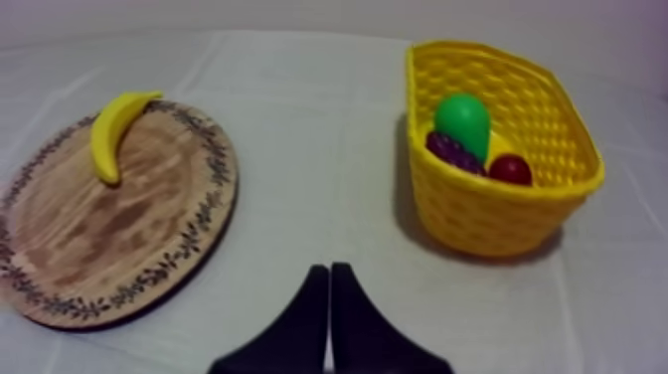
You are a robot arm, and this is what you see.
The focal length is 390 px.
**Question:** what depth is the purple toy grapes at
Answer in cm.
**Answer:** Approx. 34.1 cm.

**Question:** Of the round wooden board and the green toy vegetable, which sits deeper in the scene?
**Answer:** The green toy vegetable.

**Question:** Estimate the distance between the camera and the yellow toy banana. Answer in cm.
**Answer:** Approx. 37.4 cm.

